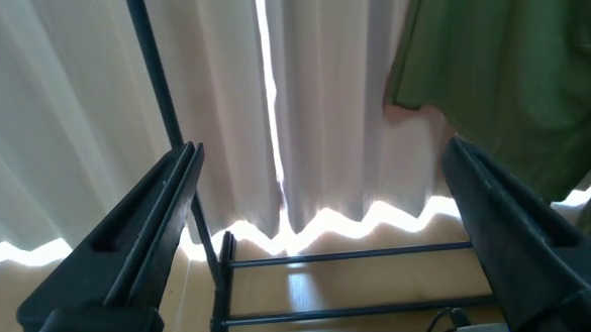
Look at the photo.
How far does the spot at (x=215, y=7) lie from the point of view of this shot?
Approximately 60.9 centimeters.

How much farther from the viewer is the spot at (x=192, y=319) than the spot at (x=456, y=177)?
Approximately 67.0 centimeters.

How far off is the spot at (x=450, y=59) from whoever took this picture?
Approximately 59.7 centimeters.

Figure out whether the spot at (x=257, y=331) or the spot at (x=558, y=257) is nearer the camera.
The spot at (x=558, y=257).

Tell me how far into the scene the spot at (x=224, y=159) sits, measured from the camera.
Approximately 85.8 centimeters.

